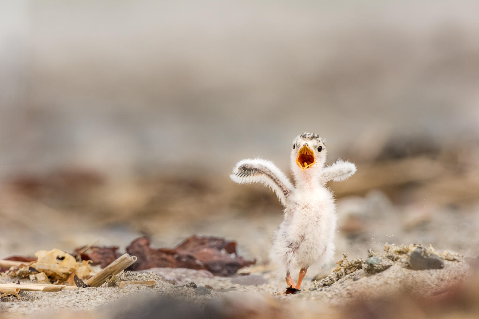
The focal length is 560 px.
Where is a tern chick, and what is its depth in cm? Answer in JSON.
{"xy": [300, 204], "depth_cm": 31.8}
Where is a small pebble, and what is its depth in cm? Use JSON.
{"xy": [424, 261], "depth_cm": 28.7}
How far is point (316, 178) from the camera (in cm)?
32.7
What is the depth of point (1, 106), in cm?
44.6
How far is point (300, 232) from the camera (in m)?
0.31
